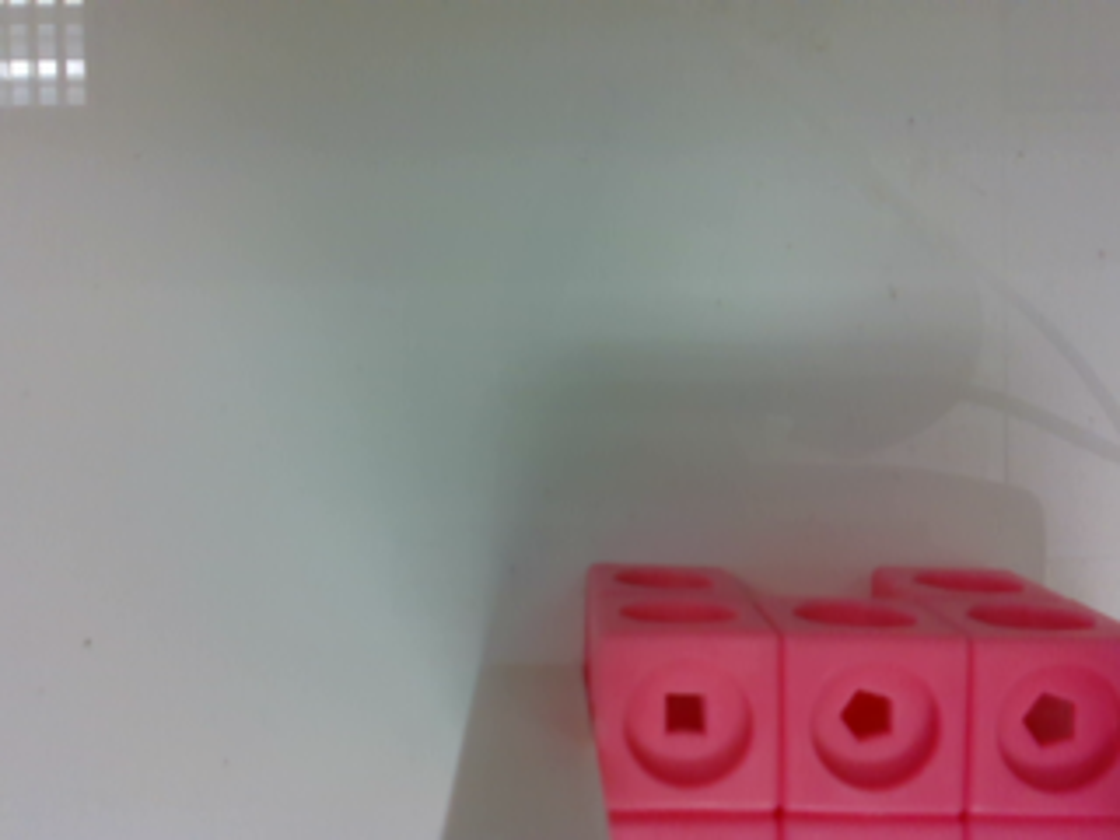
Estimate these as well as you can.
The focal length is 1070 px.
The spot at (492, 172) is 0.0 cm above the table.
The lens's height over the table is 14.1 cm.
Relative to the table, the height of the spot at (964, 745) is 3.5 cm.
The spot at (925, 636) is 3.4 cm above the table.
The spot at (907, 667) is 3.6 cm above the table.
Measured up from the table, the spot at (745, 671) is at 3.6 cm.
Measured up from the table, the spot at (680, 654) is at 3.6 cm.
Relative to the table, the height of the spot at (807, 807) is 3.6 cm.
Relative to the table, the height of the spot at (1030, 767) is 3.5 cm.
